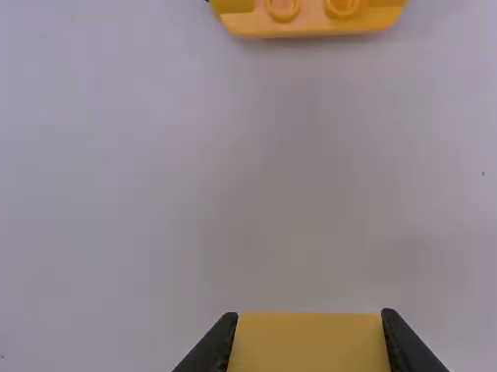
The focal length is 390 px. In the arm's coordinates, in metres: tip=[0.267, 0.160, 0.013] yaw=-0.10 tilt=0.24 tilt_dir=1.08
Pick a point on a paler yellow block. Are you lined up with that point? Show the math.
Paler yellow block: pixel (301, 368)
Spot straight below the gripper: (310, 333)
Gap right in the picture ≈ -0.004 m
Gap up in the picture ≈ 0.008 m, after correcting for the viewing angle (in raw pixels, the point is below the landing spot)
Picture right, in the arm's axes = (cos(yaw), sin(yaw)) = (cos(-0.10), sin(-0.10)) = (0.995, -0.100)
Picture up, in the arm's axes = (-sin(yaw), cos(yaw)) = (0.100, 0.995)
Move = gap right · picture right + gap up · picture up = -0.004 · (0.995, -0.100) + 0.008 · (0.100, 0.995) = (-0.003, 0.008) m
Goal = tip + move = (0.267, 0.160) + (-0.003, 0.008) = (0.264, 0.168) m
Length of the move = √((-0.003)² + 0.008²) = 0.009 m
Lined up (within 0.02 m)? 0.009 < 0.02, so yes
